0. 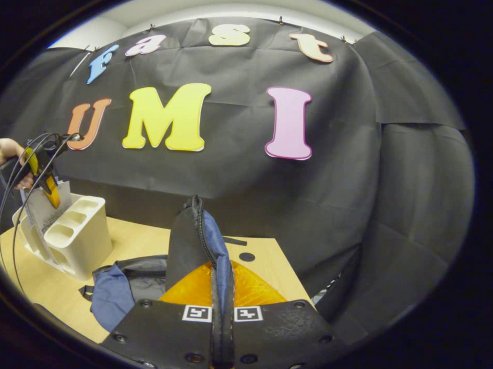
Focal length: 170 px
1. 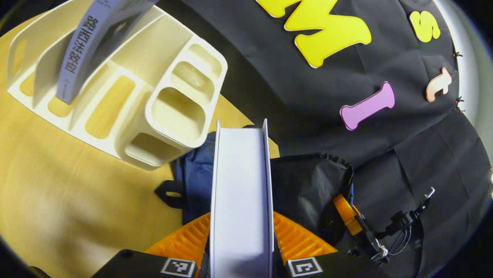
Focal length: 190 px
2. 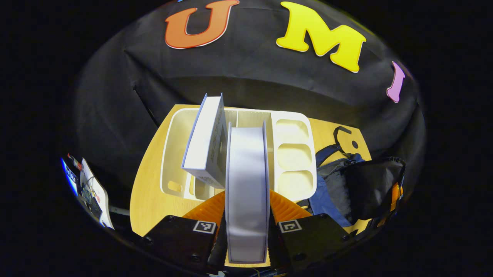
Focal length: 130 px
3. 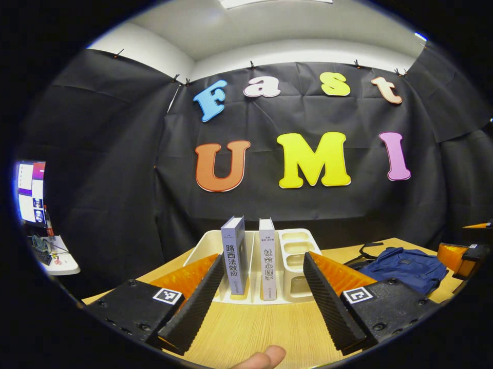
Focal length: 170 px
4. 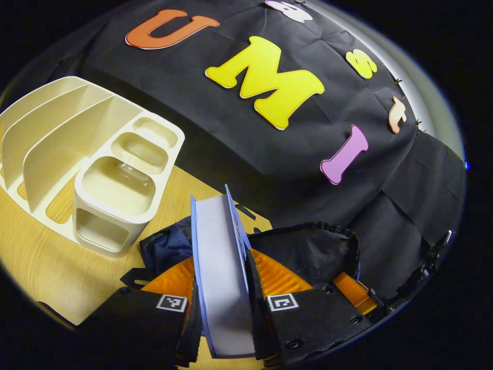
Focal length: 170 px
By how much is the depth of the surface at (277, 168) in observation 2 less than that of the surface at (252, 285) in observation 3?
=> 0.17 m
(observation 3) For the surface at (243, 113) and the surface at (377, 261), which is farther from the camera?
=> the surface at (243, 113)
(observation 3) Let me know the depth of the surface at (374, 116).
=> 0.58 m
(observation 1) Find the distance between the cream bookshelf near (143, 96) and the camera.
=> 0.34 m
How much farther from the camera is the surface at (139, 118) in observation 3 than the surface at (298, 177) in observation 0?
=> 0.13 m
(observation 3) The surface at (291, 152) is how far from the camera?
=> 0.73 m
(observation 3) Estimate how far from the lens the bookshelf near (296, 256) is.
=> 0.35 m
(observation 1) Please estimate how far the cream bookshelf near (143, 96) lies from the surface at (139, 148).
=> 0.16 m
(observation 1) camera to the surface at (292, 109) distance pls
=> 0.70 m
